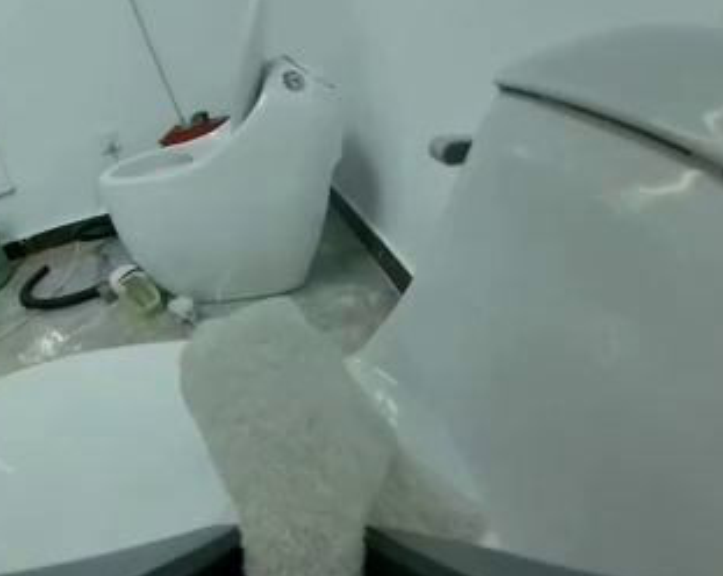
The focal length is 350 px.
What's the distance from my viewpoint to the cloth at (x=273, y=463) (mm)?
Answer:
88 millimeters.
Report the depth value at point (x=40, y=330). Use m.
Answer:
0.864 meters.
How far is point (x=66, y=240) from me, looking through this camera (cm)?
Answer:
134.7 centimeters.
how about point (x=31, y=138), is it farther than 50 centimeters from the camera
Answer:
Yep.
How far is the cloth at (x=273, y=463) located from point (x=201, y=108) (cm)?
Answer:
164.5 centimeters.
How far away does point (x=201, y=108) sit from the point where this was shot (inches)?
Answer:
53.1 inches.
